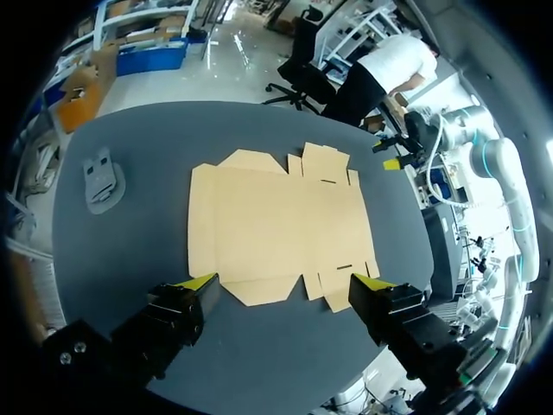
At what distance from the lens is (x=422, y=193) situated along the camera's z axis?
2.829 metres

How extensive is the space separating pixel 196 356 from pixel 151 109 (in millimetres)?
452

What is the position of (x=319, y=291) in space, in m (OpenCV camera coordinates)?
(0.064, 0.142, 0.305)

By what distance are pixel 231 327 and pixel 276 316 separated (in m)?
0.075

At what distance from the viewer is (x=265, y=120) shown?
15.14 inches

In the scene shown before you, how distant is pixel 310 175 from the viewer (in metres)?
0.388

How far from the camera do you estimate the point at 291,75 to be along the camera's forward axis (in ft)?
4.182

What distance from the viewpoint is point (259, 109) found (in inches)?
15.34

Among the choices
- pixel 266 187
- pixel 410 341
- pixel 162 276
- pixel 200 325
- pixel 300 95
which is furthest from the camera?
pixel 300 95

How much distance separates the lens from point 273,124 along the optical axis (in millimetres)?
391

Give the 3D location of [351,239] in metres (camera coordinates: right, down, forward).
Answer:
(0.150, 0.059, 0.387)

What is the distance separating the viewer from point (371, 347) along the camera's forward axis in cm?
31.8

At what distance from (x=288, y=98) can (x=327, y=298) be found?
173.2 cm

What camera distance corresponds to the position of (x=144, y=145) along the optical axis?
9.19 inches

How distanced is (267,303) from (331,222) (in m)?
0.208

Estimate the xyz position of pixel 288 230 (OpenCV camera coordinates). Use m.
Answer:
(0.007, 0.029, 0.318)

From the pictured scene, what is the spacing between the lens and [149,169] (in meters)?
0.230

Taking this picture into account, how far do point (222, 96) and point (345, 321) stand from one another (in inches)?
68.65

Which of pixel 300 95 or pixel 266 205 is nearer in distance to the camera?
pixel 266 205

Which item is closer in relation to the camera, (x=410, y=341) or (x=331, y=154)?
(x=410, y=341)

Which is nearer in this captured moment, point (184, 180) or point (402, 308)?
point (402, 308)

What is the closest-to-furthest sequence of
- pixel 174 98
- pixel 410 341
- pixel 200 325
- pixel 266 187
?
pixel 410 341
pixel 200 325
pixel 266 187
pixel 174 98

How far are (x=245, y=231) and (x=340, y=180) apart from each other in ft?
0.912
